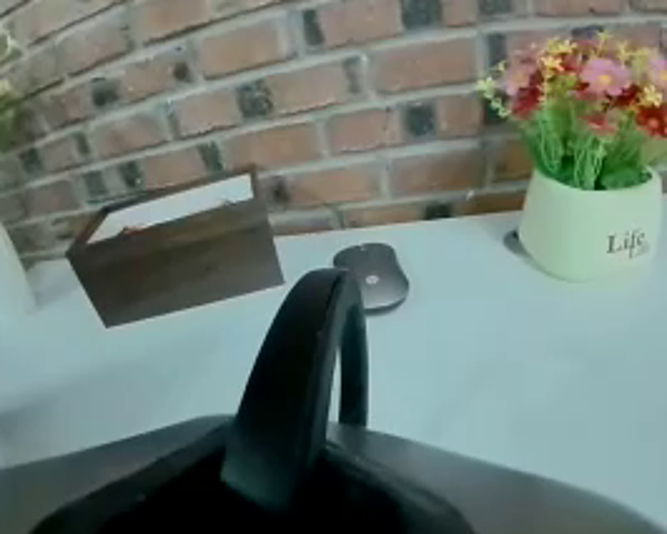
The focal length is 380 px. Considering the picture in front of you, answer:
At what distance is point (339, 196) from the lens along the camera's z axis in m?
0.442

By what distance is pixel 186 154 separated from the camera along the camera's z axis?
0.419m

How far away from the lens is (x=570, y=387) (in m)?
0.225

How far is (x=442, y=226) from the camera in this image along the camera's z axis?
414 mm

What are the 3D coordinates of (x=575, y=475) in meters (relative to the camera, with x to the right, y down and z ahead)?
(0.131, 0.110, 0.179)

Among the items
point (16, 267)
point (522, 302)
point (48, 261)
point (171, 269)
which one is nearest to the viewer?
point (522, 302)

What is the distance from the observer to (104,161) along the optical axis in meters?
0.426

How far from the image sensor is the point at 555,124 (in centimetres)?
25.7

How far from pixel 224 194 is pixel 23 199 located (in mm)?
369

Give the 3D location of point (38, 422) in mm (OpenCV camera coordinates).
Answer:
(-238, 137, 248)

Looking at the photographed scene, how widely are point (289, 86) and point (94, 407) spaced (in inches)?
14.20

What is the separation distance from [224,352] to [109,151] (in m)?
0.318

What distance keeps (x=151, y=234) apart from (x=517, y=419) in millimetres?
311

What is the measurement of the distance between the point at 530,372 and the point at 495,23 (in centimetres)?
32.0

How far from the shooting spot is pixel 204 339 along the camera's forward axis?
1.048 feet

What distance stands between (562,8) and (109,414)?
0.557m

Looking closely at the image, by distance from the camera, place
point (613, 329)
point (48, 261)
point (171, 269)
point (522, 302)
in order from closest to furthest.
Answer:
1. point (613, 329)
2. point (522, 302)
3. point (171, 269)
4. point (48, 261)

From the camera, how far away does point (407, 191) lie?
43.4 centimetres

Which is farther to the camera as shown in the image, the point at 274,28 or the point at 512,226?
the point at 512,226

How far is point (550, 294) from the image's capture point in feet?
0.972

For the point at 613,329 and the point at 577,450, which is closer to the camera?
the point at 577,450

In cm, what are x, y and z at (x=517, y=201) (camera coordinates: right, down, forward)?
(21.8, -7.3, 43.1)
